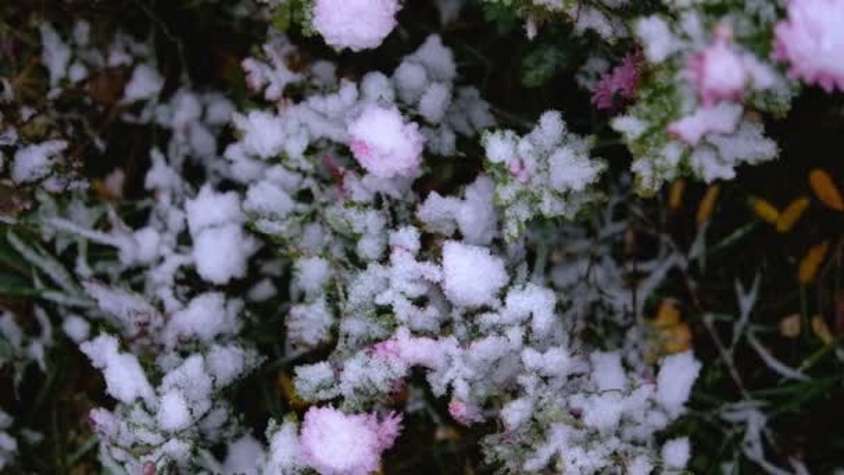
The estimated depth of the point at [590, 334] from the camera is 0.651 meters.
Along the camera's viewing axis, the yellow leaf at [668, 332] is 0.656 meters out.
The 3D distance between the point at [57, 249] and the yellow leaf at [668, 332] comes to 0.308 meters.
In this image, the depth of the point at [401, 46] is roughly 0.642 meters.
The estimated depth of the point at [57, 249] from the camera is 0.640 meters.
